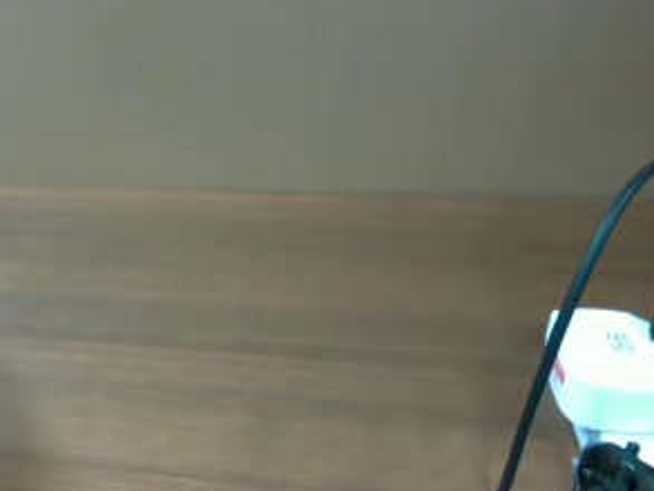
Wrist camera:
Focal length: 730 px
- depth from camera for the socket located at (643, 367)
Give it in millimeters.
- The z-distance from the camera to the socket located at (643, 367) is 340 mm.
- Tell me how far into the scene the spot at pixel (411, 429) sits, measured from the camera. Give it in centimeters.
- From where the picture was taken, the spot at pixel (411, 429) is about 38.2 cm away.
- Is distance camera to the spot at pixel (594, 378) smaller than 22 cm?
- no
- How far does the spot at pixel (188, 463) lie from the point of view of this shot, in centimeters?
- From the viewpoint of this photo, the spot at pixel (188, 463) is 35.3 cm away.
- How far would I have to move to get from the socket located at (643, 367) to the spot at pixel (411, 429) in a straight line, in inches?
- The spot at pixel (411, 429) lies at a distance from the socket located at (643, 367) of about 4.4 in.
